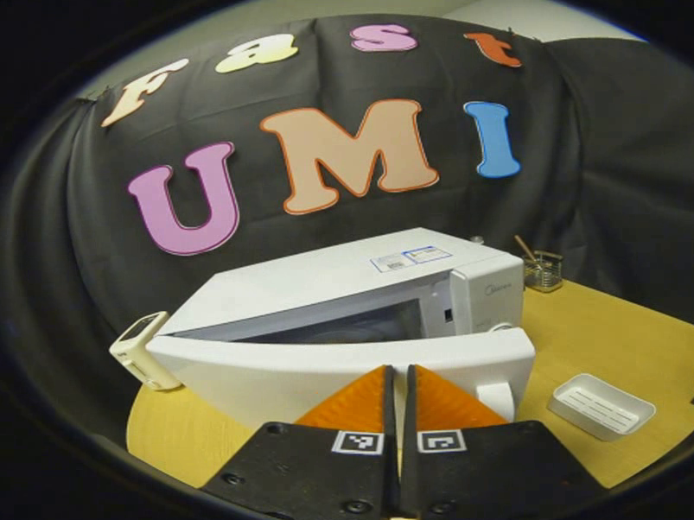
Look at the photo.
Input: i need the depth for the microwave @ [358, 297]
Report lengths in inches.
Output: 10.5 in
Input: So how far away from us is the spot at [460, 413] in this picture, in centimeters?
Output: 8.4 cm
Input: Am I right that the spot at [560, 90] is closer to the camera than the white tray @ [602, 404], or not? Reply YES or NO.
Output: NO
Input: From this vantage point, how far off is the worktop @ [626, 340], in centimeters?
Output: 27.5 cm
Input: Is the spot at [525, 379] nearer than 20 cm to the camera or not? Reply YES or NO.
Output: YES
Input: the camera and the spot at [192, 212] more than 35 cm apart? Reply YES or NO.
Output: YES
